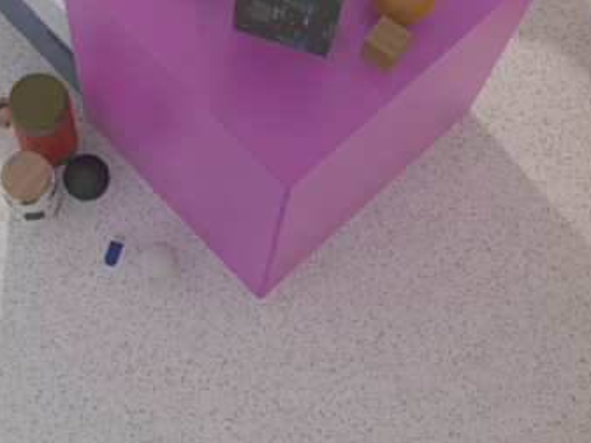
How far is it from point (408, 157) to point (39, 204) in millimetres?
433

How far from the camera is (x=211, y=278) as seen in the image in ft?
4.46

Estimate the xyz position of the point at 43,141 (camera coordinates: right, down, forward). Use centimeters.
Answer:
(-28.7, -9.0, 129.7)

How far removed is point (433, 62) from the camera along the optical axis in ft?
3.48

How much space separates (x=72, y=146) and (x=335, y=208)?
334 mm

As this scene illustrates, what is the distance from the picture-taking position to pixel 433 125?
4.378ft

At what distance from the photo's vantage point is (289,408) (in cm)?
132.1

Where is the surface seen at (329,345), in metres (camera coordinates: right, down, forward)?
(0.038, 0.141, 1.349)

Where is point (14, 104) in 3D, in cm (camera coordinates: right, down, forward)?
(-31.3, -13.0, 126.5)

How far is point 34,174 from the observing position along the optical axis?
4.170ft

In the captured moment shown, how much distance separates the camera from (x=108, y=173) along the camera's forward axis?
1.35 metres

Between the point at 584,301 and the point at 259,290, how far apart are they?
379 mm

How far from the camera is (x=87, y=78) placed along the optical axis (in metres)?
1.27

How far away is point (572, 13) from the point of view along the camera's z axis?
1520 mm

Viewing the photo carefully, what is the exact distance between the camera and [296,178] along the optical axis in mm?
1012
